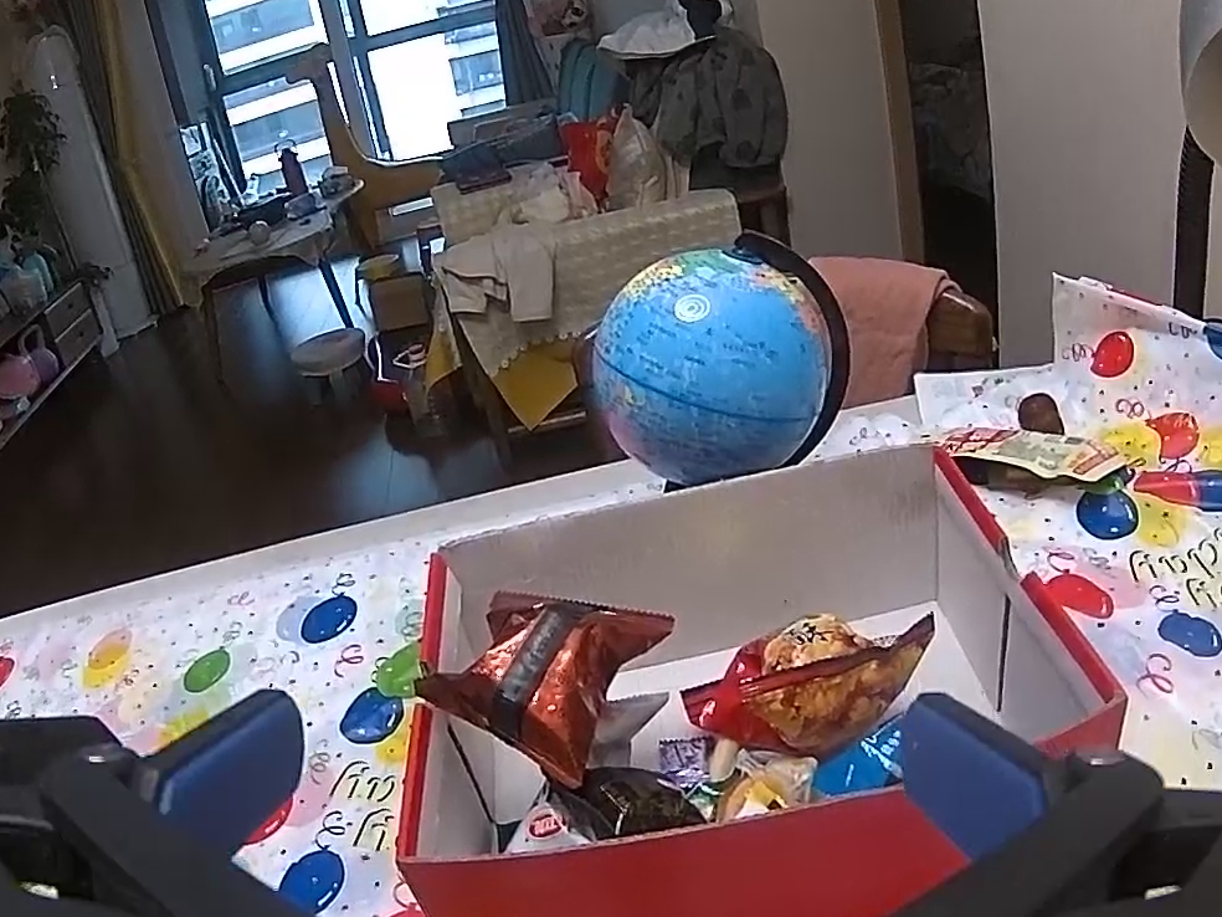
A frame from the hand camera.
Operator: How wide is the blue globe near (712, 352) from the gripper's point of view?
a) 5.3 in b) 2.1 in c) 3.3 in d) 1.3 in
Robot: a) 5.3 in
